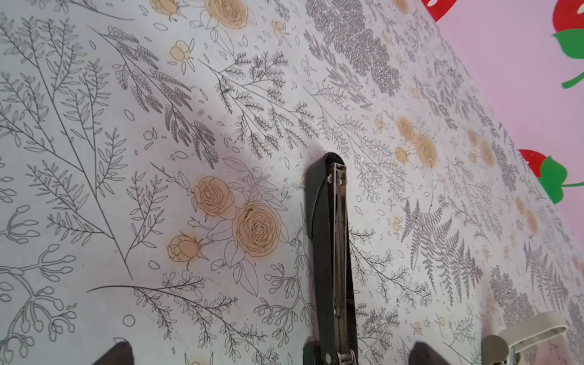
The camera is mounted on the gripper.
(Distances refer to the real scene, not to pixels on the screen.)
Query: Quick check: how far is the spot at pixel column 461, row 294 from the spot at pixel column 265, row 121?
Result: Approximately 29.6 centimeters
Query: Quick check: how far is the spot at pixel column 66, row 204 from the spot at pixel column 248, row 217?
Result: Approximately 11.2 centimeters
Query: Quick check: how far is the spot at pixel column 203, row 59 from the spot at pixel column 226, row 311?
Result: Approximately 17.9 centimeters
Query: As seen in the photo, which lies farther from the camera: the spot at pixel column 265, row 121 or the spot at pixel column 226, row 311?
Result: The spot at pixel column 265, row 121
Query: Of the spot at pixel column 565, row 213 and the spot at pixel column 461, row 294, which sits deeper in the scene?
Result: The spot at pixel column 565, row 213
